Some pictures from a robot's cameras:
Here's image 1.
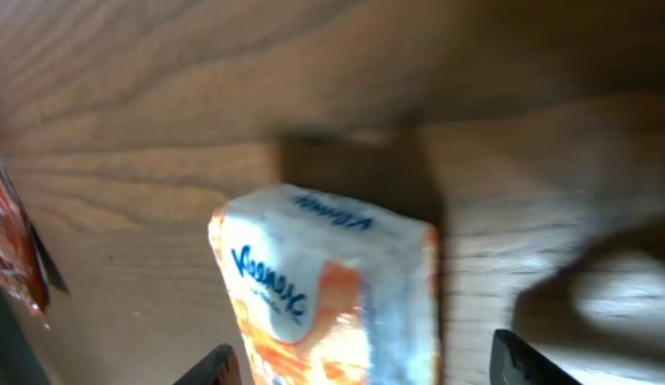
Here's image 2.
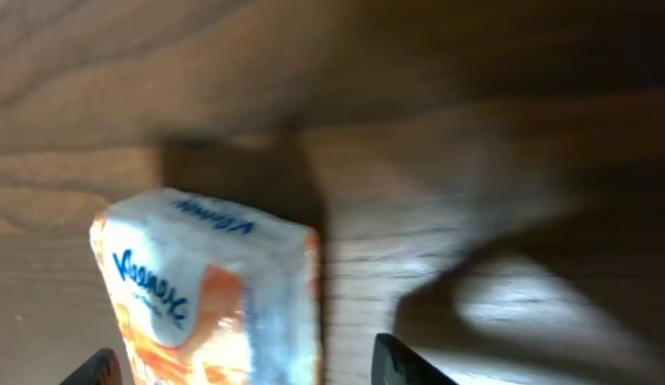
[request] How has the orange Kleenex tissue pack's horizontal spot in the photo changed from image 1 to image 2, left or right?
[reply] left
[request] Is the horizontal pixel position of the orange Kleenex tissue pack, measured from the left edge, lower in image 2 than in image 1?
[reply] yes
